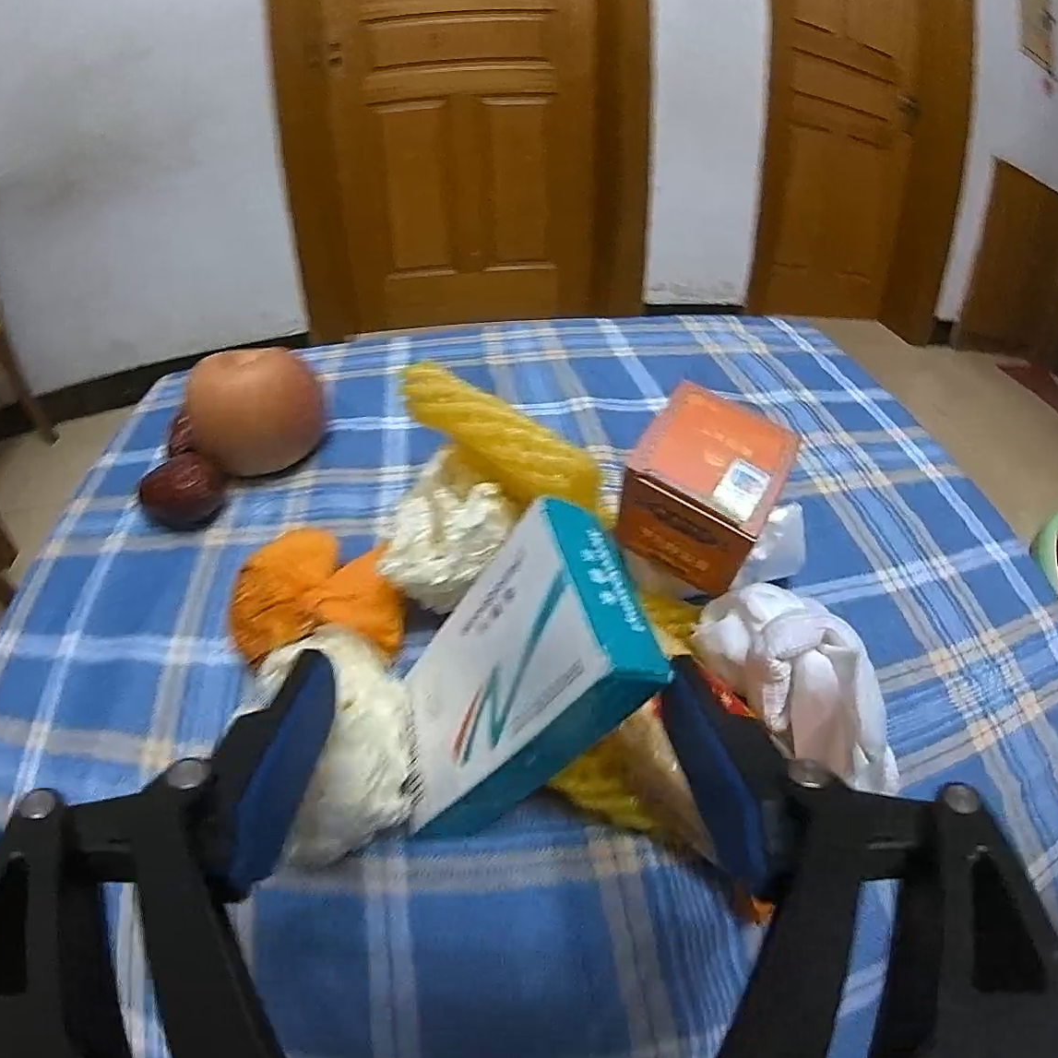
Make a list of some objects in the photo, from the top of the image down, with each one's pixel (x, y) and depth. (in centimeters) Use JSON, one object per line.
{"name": "yellow corn cob", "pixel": [529, 460], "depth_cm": 18.0}
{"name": "orange box", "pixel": [707, 473], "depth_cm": 15.1}
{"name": "crumpled white plastic bag", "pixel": [452, 522], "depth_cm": 18.4}
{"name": "orange cloth", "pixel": [293, 586], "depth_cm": 19.5}
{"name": "white and teal box", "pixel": [553, 645], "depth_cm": 11.0}
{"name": "white cloth", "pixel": [807, 672], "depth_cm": 12.6}
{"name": "crumpled white plastic bag", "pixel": [360, 788], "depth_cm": 12.1}

